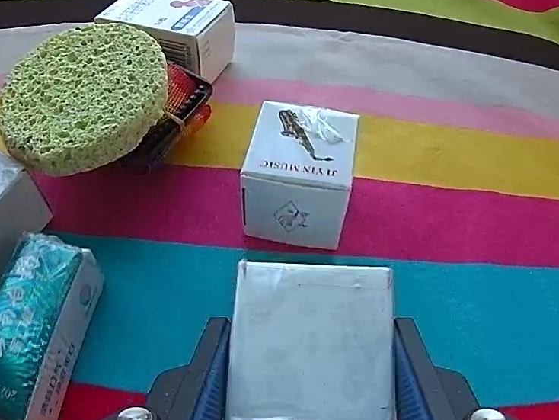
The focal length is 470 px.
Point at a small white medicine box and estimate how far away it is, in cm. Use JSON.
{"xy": [172, 24], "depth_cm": 21.6}
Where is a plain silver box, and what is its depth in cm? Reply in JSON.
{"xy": [311, 347], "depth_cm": 10.4}
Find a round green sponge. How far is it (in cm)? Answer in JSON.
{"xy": [84, 96], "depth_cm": 17.0}
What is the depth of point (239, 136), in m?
0.227
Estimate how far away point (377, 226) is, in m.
0.203
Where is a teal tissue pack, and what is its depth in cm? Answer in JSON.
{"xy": [35, 340], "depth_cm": 13.0}
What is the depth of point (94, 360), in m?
0.155
